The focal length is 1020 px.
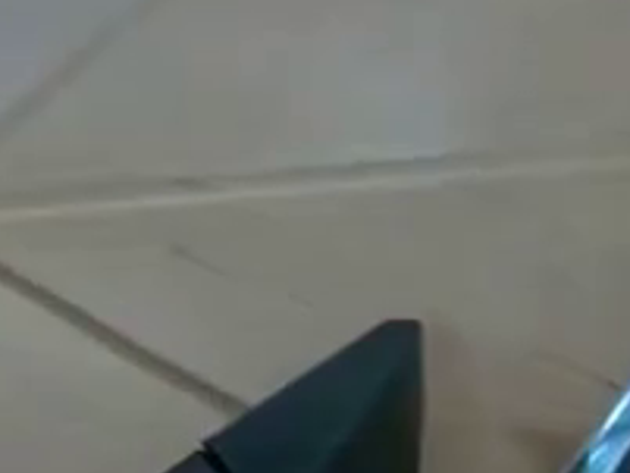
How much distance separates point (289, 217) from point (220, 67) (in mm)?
21

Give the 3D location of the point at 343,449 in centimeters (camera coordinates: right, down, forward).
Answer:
(0.2, 1.5, 7.6)

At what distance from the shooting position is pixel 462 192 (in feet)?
0.386

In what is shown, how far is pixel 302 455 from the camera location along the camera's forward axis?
76mm

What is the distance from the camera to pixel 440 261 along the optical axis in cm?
11.7

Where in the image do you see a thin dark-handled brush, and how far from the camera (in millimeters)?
(619, 462), 108 millimeters

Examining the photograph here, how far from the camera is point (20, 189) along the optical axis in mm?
132

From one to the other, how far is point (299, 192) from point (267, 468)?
5.3cm

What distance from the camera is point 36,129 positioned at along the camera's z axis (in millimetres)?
133

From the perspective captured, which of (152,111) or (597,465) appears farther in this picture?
(152,111)

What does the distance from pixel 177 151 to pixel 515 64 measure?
0.042 meters

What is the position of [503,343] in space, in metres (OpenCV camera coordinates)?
(0.021, 0.012, 0.114)

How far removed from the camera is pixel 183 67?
0.423ft

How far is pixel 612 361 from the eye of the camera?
111 mm

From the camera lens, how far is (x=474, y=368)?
0.375 ft
